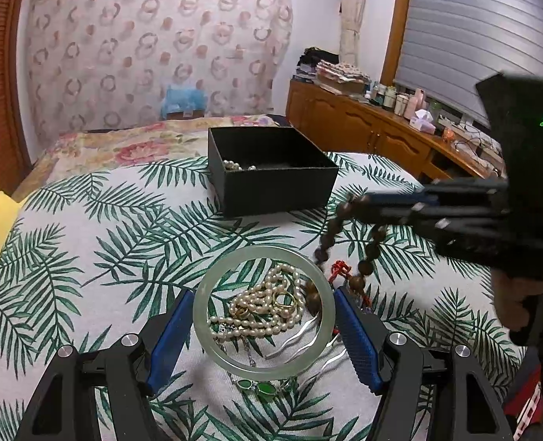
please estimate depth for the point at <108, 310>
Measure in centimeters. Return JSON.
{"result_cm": 15}
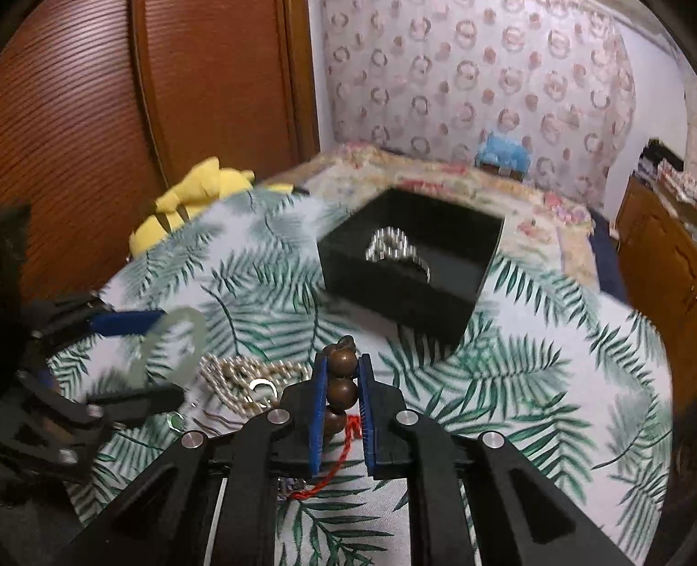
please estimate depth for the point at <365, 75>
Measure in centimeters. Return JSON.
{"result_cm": 169}
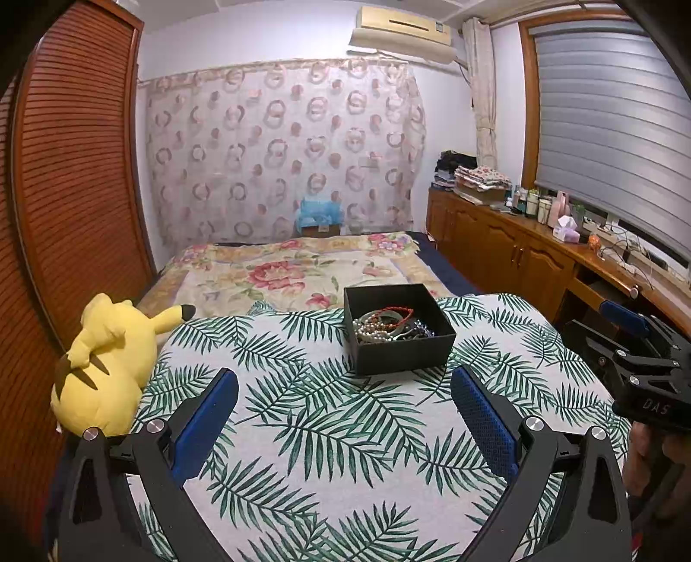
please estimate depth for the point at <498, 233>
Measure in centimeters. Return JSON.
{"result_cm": 145}
